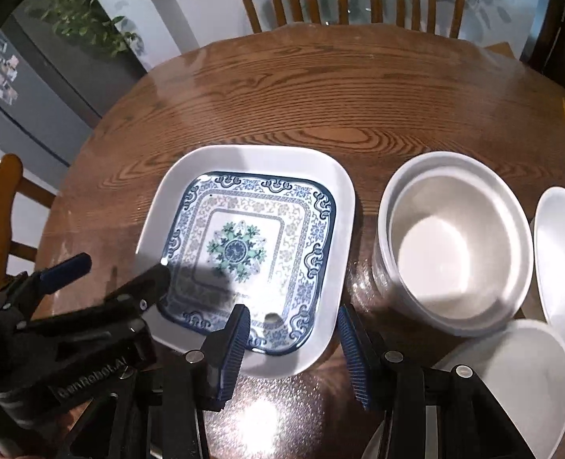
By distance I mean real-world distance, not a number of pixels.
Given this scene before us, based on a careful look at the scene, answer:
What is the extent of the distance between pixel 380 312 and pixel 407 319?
1.9cm

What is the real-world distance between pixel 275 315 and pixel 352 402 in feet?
0.246

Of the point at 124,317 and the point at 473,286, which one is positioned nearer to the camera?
the point at 124,317

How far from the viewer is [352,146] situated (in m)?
0.183

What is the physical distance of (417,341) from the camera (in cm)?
12.4

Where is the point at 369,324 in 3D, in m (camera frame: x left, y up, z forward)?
(-0.053, -0.057, 0.135)

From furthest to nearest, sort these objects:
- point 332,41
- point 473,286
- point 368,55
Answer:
point 332,41, point 368,55, point 473,286

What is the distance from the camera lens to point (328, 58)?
0.236 m

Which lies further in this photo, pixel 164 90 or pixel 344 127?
pixel 164 90

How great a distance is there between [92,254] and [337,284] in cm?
24.7

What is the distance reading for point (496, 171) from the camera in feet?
0.493

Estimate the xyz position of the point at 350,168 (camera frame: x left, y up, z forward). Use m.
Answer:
(-0.051, 0.046, 0.176)

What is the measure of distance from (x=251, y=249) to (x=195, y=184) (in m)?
0.077

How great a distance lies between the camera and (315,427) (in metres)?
0.115

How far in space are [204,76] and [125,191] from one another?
0.182 m

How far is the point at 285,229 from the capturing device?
162 millimetres

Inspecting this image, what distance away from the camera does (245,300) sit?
0.151 m

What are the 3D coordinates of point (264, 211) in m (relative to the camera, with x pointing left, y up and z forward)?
(0.013, 0.012, 0.170)

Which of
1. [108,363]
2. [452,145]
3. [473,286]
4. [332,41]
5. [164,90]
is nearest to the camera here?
[108,363]

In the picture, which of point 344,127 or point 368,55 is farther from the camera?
point 368,55

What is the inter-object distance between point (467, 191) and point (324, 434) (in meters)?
0.168

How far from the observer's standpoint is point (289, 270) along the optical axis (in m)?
0.153

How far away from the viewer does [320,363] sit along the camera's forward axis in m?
0.132
